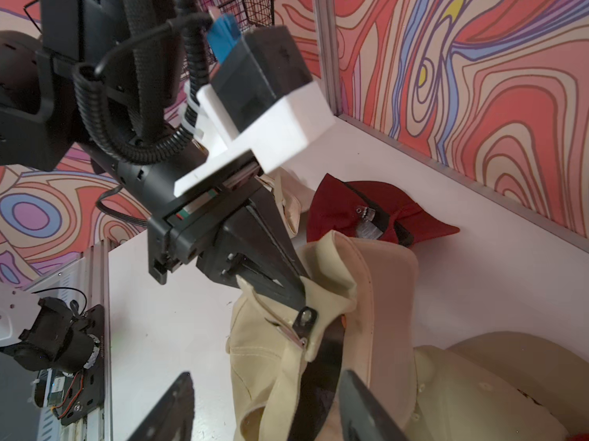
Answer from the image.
Measure how far the red cap at (408, 226) is from the gripper's fingertips. Measure in centimetres. -> 40.3 centimetres
